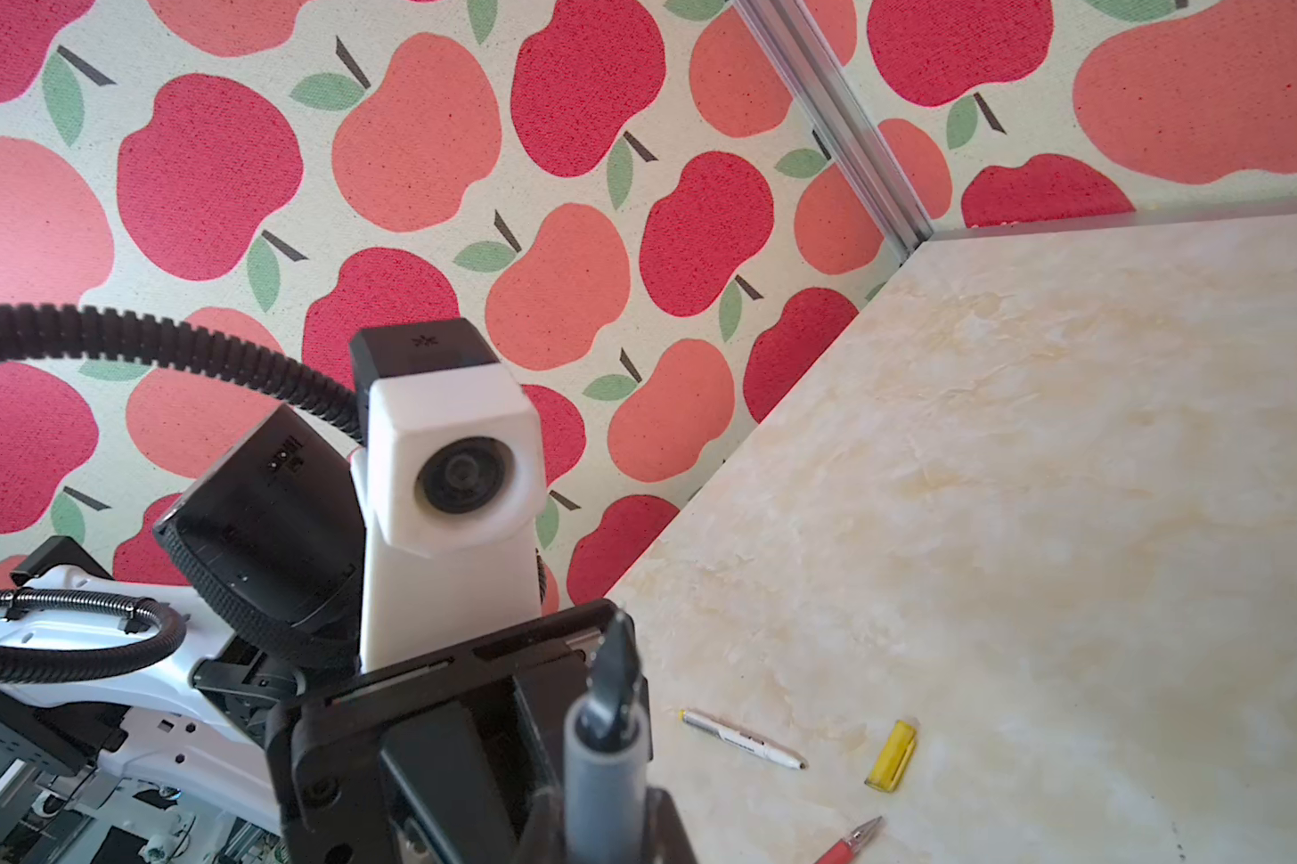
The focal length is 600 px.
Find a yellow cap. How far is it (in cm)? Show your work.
Position in the image: (902, 742)
Edges: (878, 790), (912, 726)
Apparent span = √((912 - 878)² + (790 - 726)²) = 72 px
True span ≈ 4.1 cm
Distance = focal length × true span / apparent span = 600 × 4.1 / 72 = 34.2 cm
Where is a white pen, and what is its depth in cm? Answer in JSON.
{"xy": [694, 720], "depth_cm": 49.8}
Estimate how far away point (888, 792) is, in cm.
35.5
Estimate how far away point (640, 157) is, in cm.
67.1
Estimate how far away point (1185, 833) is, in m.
0.26
